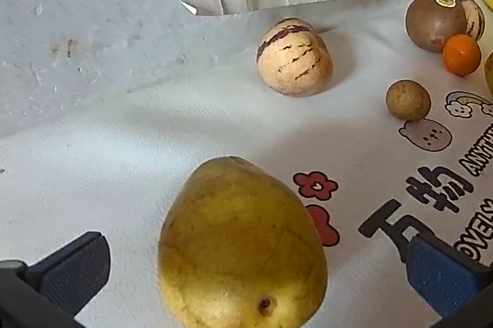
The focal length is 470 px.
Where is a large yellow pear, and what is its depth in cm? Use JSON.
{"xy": [241, 251], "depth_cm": 12.6}
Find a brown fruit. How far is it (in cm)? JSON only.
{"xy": [434, 17], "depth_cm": 37.3}
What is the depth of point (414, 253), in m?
0.126
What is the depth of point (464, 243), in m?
0.207
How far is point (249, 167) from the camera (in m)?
0.157
